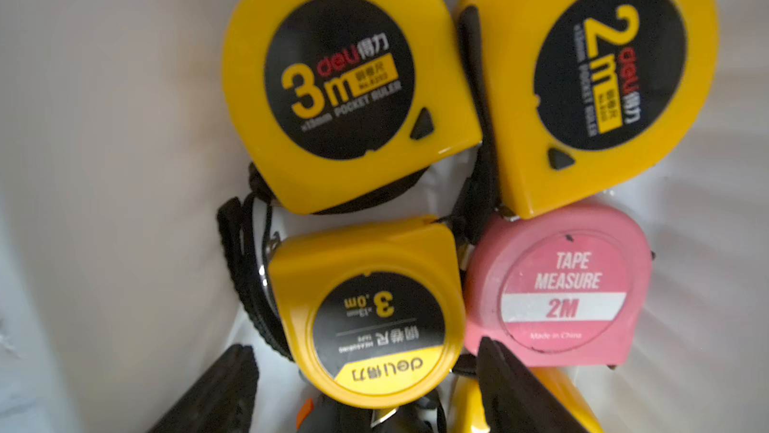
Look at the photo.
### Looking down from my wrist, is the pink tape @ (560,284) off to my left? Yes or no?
no

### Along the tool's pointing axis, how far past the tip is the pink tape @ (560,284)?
Close to 1.4 centimeters.

